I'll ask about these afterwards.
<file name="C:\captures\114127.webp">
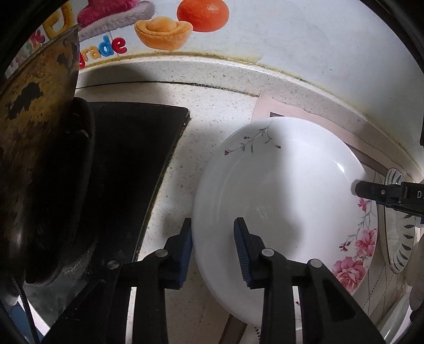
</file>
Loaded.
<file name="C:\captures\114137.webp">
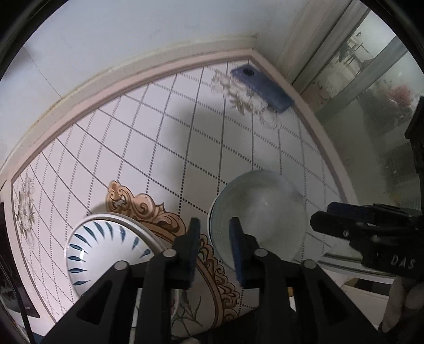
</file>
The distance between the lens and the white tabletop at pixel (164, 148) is 0.269 m.
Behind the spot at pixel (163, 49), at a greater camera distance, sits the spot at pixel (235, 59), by 0.066 m.
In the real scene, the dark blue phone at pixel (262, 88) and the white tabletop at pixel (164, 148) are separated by 0.254 m, point to point.
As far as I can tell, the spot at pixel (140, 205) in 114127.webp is 0.157 m from the camera.
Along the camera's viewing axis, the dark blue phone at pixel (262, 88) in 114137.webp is 0.318 m out.
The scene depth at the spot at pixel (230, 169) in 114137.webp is 0.272 m.
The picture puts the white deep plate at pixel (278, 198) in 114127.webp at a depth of 0.146 m.
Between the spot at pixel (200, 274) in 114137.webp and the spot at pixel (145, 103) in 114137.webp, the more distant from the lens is the spot at pixel (145, 103) in 114137.webp.
